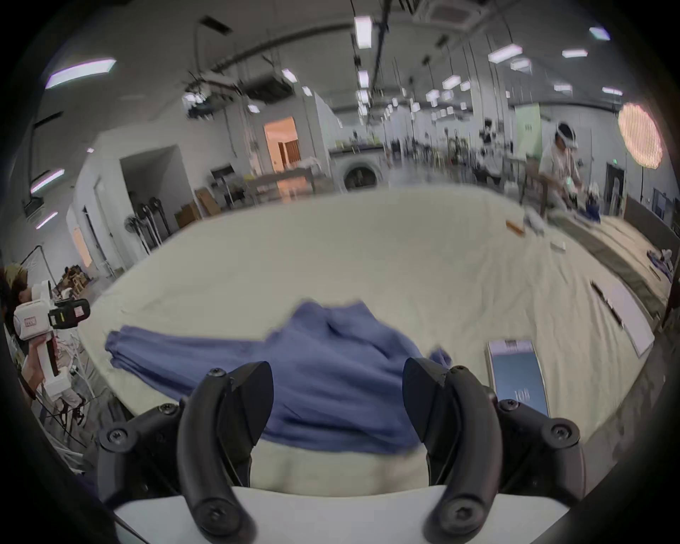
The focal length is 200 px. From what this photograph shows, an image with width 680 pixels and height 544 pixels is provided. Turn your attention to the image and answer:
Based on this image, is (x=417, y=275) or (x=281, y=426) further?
(x=417, y=275)

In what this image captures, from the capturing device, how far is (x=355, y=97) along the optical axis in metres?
5.551

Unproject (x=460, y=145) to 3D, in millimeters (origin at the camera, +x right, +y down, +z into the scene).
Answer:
(4826, -5128, 6103)

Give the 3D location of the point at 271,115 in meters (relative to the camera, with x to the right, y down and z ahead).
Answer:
(-2.374, -5.412, 5.311)

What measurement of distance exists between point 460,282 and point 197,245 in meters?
0.994

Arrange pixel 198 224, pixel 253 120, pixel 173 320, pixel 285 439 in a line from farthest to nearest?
pixel 253 120 > pixel 198 224 > pixel 173 320 > pixel 285 439

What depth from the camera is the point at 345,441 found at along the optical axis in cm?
16.0

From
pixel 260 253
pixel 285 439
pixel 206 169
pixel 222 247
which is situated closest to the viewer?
pixel 285 439

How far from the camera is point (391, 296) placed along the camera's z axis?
32.9 cm

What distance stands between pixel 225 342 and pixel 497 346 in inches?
16.08

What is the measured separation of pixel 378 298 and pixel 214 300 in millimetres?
358

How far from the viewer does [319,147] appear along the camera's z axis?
5996 mm

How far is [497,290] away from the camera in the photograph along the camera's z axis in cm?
28.6

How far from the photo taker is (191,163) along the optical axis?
13.430 ft

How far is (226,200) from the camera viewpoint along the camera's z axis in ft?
17.773

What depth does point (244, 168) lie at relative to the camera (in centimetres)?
572.9

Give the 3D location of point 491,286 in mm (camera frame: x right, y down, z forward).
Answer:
(272, 26, 296)

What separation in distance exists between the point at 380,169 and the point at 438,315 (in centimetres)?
203.5

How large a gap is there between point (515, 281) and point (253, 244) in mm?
720

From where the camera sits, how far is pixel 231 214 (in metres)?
1.191

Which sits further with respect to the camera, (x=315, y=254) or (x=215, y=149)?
(x=215, y=149)

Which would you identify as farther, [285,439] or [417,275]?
[417,275]

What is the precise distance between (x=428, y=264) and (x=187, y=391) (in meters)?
0.481
